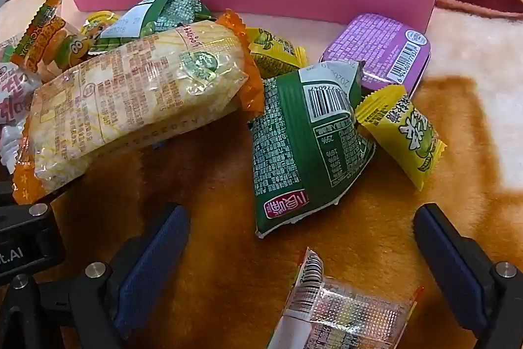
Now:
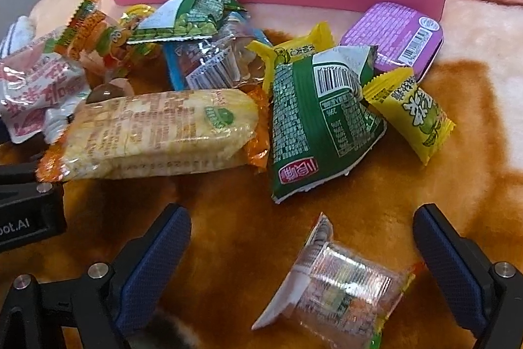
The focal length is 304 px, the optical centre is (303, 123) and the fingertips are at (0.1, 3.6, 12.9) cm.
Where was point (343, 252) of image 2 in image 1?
[341, 291]
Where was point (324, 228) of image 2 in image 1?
[315, 265]
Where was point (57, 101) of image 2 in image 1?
[13, 118]
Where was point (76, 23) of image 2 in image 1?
[34, 31]
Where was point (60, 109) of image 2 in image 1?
[17, 127]
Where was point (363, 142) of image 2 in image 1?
[355, 169]
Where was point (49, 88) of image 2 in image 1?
[5, 103]
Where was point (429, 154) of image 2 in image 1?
[424, 179]
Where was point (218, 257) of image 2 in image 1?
[198, 300]
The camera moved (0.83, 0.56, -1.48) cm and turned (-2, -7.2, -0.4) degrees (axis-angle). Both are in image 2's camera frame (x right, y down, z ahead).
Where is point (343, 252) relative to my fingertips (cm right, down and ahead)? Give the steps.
In image 1: (341, 291)
Lens distortion: noticeable, but triangulation still works here
Without the rotation = (341, 291) rotated by (2, 7.2, 0.4) degrees = (378, 282)
Disparity in x = 378 - 343 = 35 px
Pixels from centre = 378 - 303 = 75 px
Depth = (focal length * move right - pixels from centre * move ahead) / disparity = (304 * 0.83 - 75 * (-1.48)) / 35 = (252.32 - (-111)) / 35 = 363.32 / 35 = 10.4 cm
Right of the camera ~ 1.5 cm
Down from the camera ~ 4.7 cm
From the fingertips = (right, down, depth) - fingertips = (1.5, 4.7, 10.4) - (0.1, 3.6, 12.9) = (1.4, 1.1, -2.5) cm
Would closing now pinch that exact spot? maybe
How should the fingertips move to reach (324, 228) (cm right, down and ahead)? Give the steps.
In image 1: (315, 265)
Lens distortion: noticeable, but triangulation still works here
Without the rotation = (315, 265) rotated by (2, 7.2, 0.4) degrees = (352, 254)
Disparity in x = 352 - 324 = 28 px
Pixels from centre = 352 - 303 = 49 px
Depth = (focal length * move right - pixels from centre * move ahead) / disparity = (304 * 0.83 - 49 * (-1.48)) / 28 = (252.32 - (-72.52)) / 28 = 324.84 / 28 = 11.6 cm
Right of the camera ~ 0.9 cm
Down from the camera ~ 4.2 cm
From the fingertips = (right, down, depth) - fingertips = (0.9, 4.2, 11.6) - (0.1, 3.6, 12.9) = (0.8, 0.6, -1.3) cm
Would closing now pinch that exact spot? yes
